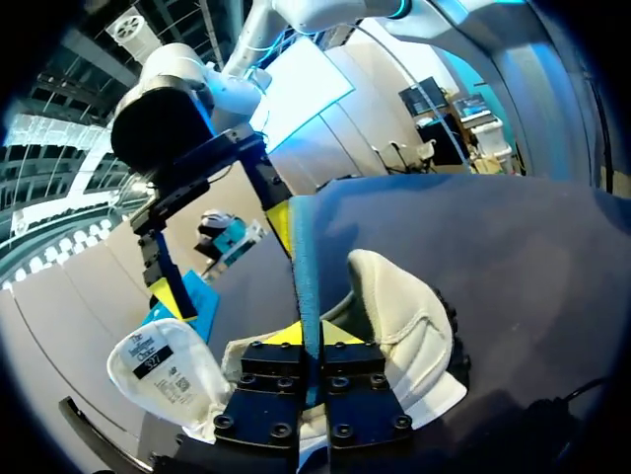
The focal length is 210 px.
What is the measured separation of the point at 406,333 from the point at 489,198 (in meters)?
0.27

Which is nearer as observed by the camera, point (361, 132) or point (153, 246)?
point (153, 246)

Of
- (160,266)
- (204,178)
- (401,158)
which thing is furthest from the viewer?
(401,158)

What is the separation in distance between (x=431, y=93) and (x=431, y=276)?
2325 millimetres

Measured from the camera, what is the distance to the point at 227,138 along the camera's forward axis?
0.13 metres

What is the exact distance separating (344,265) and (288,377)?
0.910ft

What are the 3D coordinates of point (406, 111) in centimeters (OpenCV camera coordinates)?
(111.2, -156.8, 196.8)

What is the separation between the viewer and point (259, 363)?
6.9cm

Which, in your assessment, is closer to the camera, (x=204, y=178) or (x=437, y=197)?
(x=204, y=178)

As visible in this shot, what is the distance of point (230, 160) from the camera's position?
14.0 centimetres

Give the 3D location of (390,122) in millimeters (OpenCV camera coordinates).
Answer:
(883, -1365, 2004)

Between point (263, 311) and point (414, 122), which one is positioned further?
point (414, 122)

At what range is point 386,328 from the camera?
7.6cm

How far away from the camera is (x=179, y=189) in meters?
0.14

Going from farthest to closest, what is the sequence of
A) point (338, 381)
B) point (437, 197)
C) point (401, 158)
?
point (401, 158), point (437, 197), point (338, 381)

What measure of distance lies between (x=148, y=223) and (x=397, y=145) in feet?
6.38

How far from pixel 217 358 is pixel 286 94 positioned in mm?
1912

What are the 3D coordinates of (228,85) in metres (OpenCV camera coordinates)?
(-0.127, -0.230, 0.224)

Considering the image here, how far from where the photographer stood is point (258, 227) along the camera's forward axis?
2.10 m

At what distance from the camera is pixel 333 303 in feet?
0.90

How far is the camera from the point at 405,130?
2.05m

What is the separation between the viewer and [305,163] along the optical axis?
2078 mm

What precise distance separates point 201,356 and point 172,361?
2.4 cm
